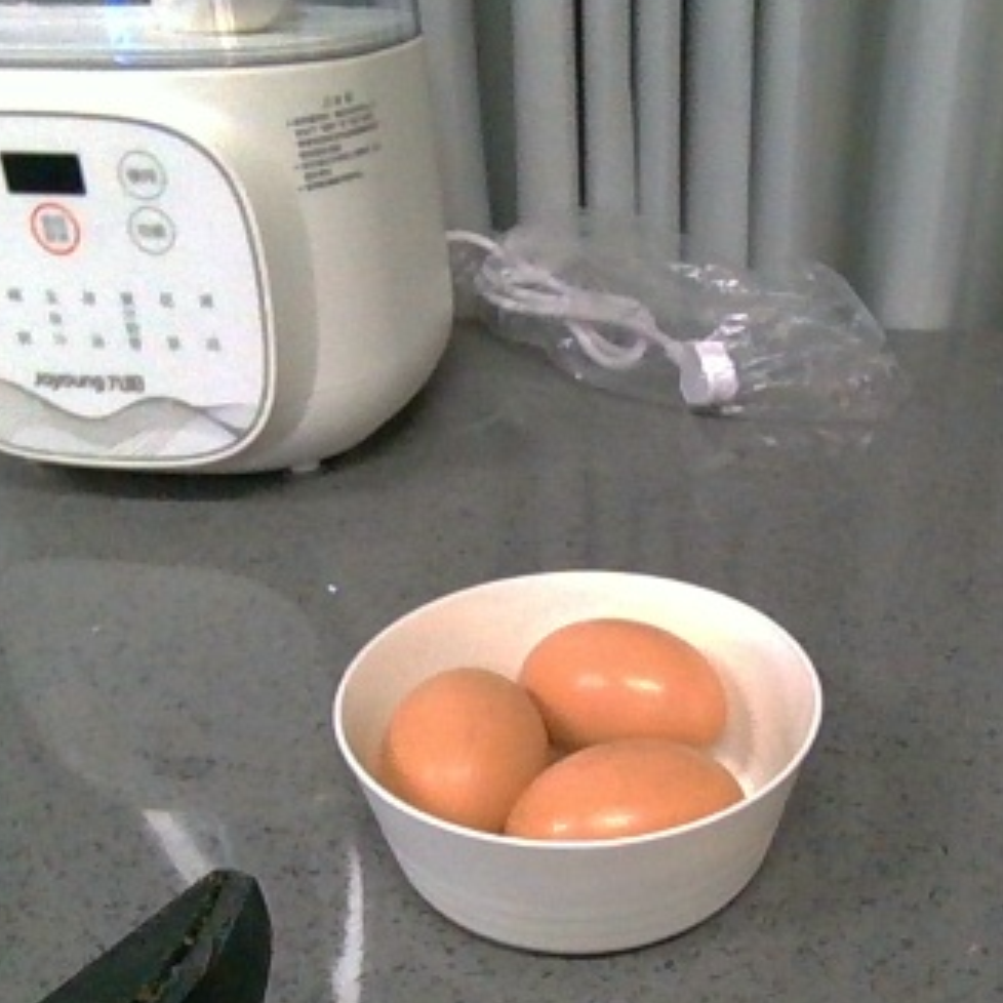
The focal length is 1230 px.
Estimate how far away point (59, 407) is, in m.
0.477
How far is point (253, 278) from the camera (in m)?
0.447
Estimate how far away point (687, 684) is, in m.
0.322
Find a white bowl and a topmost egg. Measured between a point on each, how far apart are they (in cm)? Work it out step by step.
White bowl: pixel (533, 893), depth ~ 26.7 cm
Topmost egg: pixel (610, 678), depth ~ 32.1 cm
Offset across the image ~ 4.7 cm
Depth offset = 32.1 - 26.7 = 5.4 cm
Distance = sqrt(offset across the image**2 + depth offset**2) = sqrt(4.7**2 + 5.4**2) = 7.2 cm
